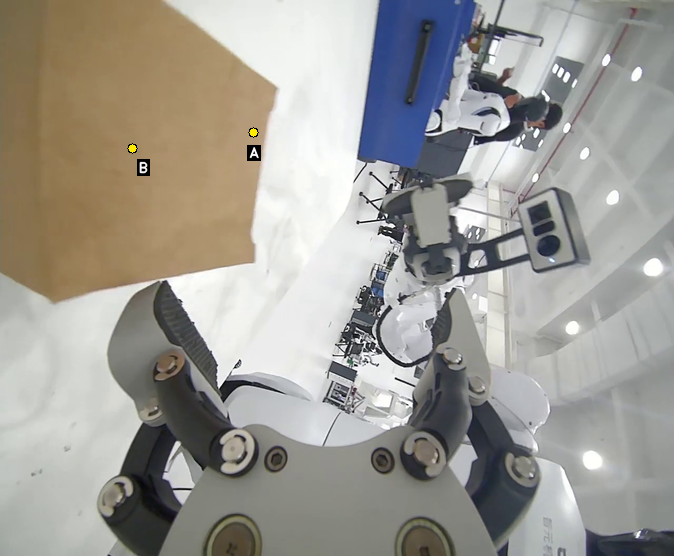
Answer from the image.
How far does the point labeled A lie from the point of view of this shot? It's about 0.22 m away.
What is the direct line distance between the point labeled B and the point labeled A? ~0.12 m
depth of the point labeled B It's about 0.13 m away.
